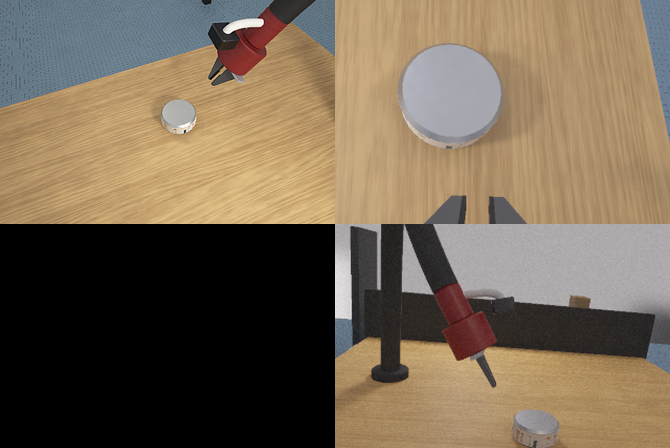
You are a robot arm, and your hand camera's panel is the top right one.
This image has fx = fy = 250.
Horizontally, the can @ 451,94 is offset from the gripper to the left.
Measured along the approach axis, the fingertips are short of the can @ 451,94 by 0.09 meters.
